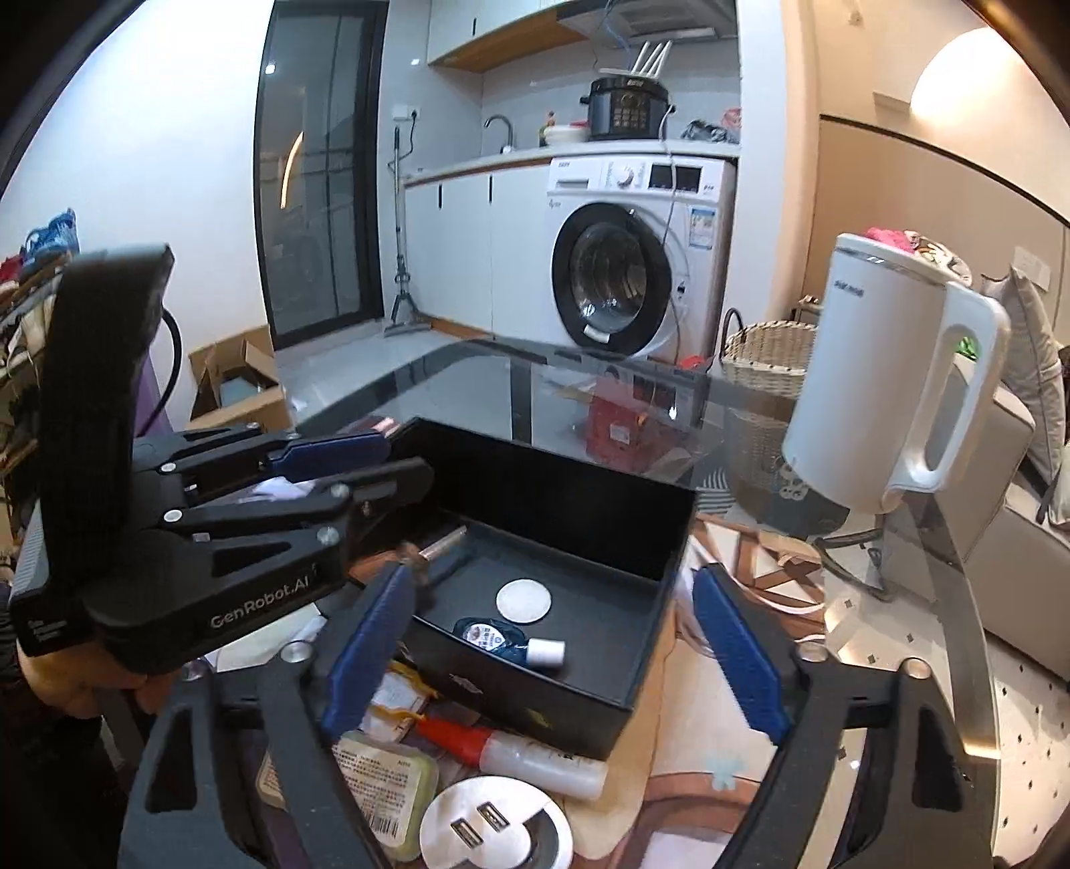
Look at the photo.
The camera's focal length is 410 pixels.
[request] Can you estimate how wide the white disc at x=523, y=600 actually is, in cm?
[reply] Approximately 3.3 cm.
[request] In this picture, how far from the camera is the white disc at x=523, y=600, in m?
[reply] It's roughly 0.229 m from the lens.
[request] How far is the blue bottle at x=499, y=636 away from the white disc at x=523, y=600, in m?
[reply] The distance is about 0.033 m.
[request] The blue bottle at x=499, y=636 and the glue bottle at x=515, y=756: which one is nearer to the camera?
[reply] The glue bottle is closer to the camera.
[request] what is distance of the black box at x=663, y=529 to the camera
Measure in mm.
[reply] Close to 221 mm.
